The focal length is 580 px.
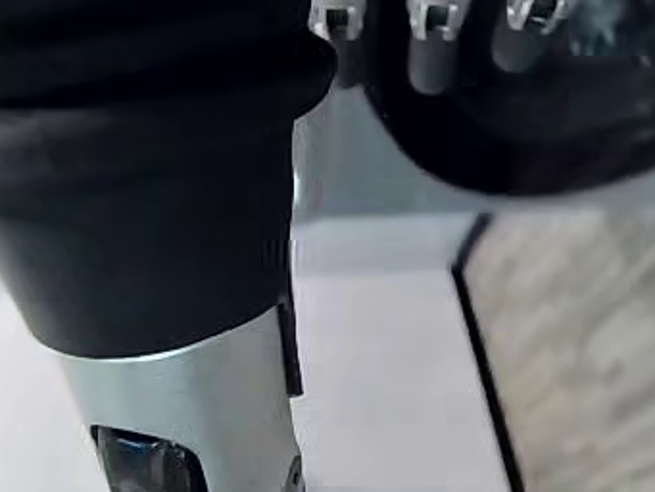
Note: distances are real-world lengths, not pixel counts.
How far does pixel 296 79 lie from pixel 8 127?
25 mm

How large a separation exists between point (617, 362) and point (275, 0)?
48.96 inches

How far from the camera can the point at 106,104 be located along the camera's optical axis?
49 mm

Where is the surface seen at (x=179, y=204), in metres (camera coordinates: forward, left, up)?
(0.057, 0.014, 0.004)

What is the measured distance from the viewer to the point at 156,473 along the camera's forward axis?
0.08 m

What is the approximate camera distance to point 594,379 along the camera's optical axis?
1203 millimetres

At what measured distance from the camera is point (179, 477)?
0.257ft

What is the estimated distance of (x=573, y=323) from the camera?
1.26 metres

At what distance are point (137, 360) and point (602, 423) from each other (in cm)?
133.5

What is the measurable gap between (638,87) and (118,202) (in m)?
0.62

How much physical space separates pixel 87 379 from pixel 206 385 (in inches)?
0.55

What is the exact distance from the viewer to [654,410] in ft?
3.40

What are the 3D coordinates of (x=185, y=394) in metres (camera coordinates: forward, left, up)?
(0.072, 0.017, -0.018)

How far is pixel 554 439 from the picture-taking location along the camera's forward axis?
140.5 centimetres

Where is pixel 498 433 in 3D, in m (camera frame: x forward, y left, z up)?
(1.660, -0.496, -0.542)

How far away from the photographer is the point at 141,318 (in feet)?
0.21

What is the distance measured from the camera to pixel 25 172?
0.169 feet
